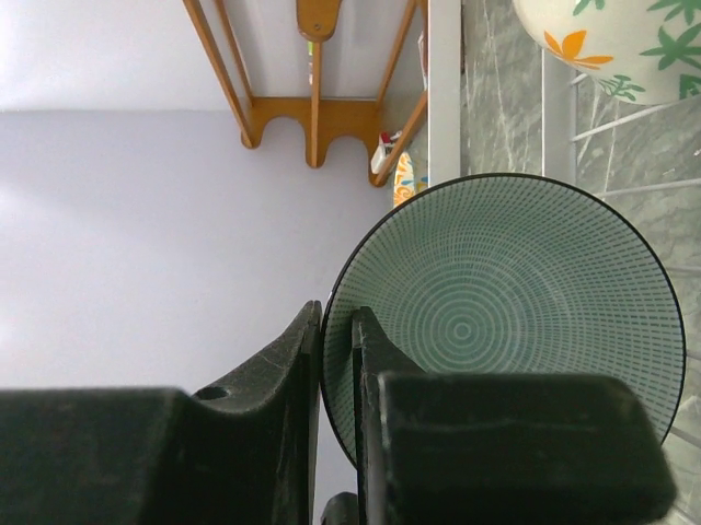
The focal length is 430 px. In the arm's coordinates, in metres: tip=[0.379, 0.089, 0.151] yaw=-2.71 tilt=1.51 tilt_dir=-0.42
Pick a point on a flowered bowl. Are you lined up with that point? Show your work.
Flowered bowl: at (639, 46)
Going straight down, the gripper lands at: (548, 306)
Offset right in the picture ≈ 0.037 m
Offset up in the picture ≈ 0.078 m
Picture right, in the arm's axes = (cos(yaw), sin(yaw)) = (cos(-2.71), sin(-2.71)) = (-0.908, -0.418)
Picture up, in the arm's axes = (-sin(yaw), cos(yaw)) = (0.418, -0.908)
Move = offset right * picture right + offset up * picture up = 0.037 * (-0.908, -0.418) + 0.078 * (0.418, -0.908) = (-0.001, -0.086) m
Target = tip + move = (0.379, 0.089) + (-0.001, -0.086) = (0.378, 0.003) m
Length of the move = sqrt((-0.001)^2 + (-0.086)^2) = 0.086 m
Lined up (within 0.02 m)? 0.086 >= 0.02, so no
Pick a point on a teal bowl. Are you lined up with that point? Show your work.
Teal bowl: at (497, 272)
Going straight down, the gripper lands at: (548, 306)
Offset right in the picture ≈ -0.007 m
Offset up in the picture ≈ 0.012 m
Picture right, in the arm's axes = (cos(yaw), sin(yaw)) = (cos(-2.71), sin(-2.71)) = (-0.908, -0.418)
Picture up, in the arm's axes = (-sin(yaw), cos(yaw)) = (0.418, -0.908)
Move = offset right * picture right + offset up * picture up = -0.007 * (-0.908, -0.418) + 0.012 * (0.418, -0.908) = (0.011, -0.008) m
Target = tip + move = (0.379, 0.089) + (0.011, -0.008) = (0.390, 0.081) m
Length of the move = sqrt(0.011^2 + (-0.008)^2) = 0.014 m
Lined up (within 0.02 m)? 0.014 < 0.02, so yes
